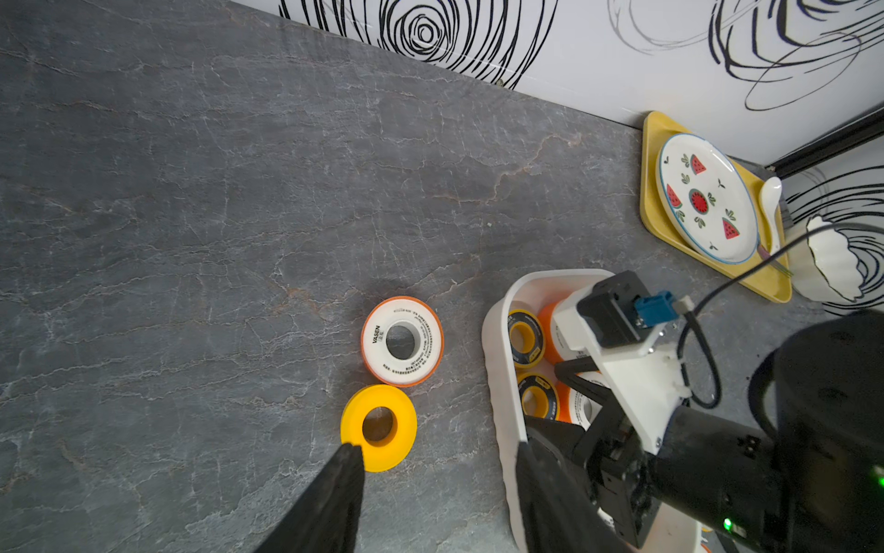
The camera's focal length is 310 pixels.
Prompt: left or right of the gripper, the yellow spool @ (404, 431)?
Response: left

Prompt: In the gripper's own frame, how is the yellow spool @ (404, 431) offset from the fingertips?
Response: left 1.1 inches, down 4.7 inches, forward 4.1 inches

